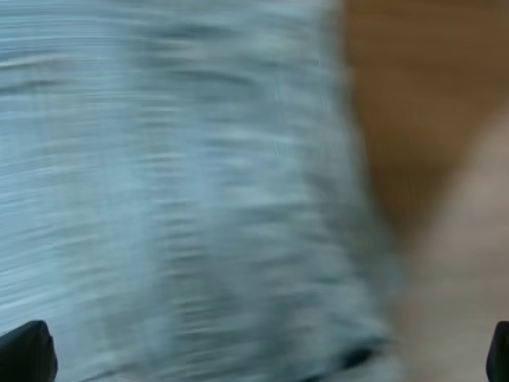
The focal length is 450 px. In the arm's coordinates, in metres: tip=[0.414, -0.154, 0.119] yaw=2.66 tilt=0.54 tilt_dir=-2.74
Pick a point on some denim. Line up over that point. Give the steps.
Denim: at (97, 154)
Spot straight below the gripper: (176, 241)
Error right in the image ≈ -0.035 m
Error up in the image ≈ 0.041 m
Image right, in the arm's axes = (cos(yaw), sin(yaw)) = (cos(2.66), sin(2.66)) = (-0.886, 0.463)
Image up, in the arm's axes = (-sin(yaw), cos(yaw)) = (-0.463, -0.886)
Move = error right × image right + error up × image up = -0.035 × (-0.886, 0.463) + 0.041 × (-0.463, -0.886) = (0.012, -0.053) m
Goal = tip + move = (0.414, -0.154) + (0.012, -0.053) = (0.426, -0.207) m
Length of the move = √(0.012² + (-0.053)²) = 0.054 m
Already lined up (within 0.02 m)? 0.054 ≥ 0.02, so no
